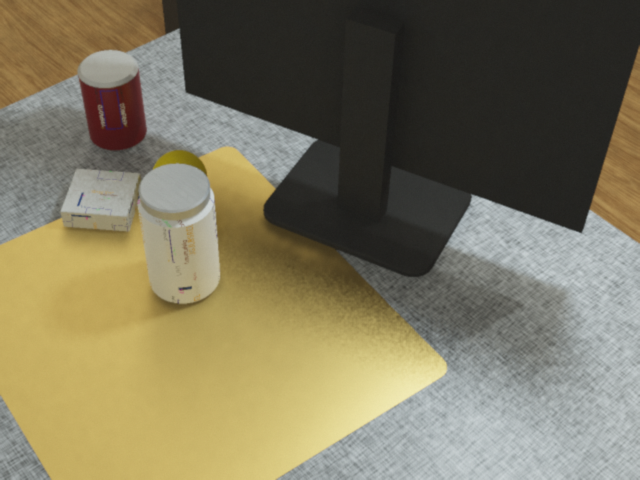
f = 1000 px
<question>depth of the box located at (101, 200)
Give it in cm. Roughly is fine. Number only.</question>
<answer>119</answer>
<question>does the spot at pixel (178, 277) exceed 200 cm in distance from the camera
Answer yes or no.</question>
<answer>No</answer>
<question>Depth reading at the monitor located at (420, 108)? Give it in cm. Roughly is fine. Number only.</question>
<answer>108</answer>
